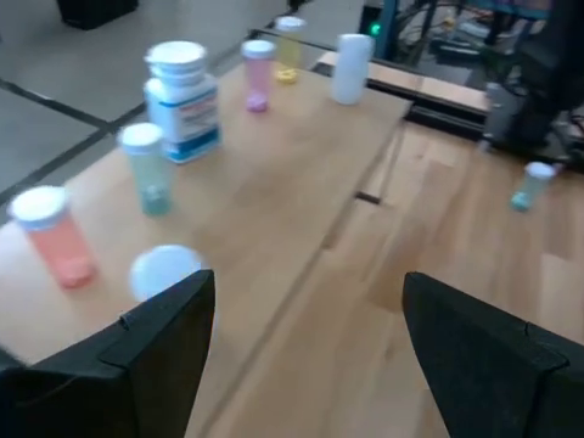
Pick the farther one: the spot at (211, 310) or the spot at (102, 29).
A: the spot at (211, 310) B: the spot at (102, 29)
B

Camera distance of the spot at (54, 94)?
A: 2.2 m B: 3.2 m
A

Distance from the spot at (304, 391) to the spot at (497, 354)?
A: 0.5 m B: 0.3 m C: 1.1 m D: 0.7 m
B

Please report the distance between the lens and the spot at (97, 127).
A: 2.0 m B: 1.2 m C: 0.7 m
A

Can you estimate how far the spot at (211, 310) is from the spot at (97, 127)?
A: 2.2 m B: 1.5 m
A

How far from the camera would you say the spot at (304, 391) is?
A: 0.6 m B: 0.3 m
B

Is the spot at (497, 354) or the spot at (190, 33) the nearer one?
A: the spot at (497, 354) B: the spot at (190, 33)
A

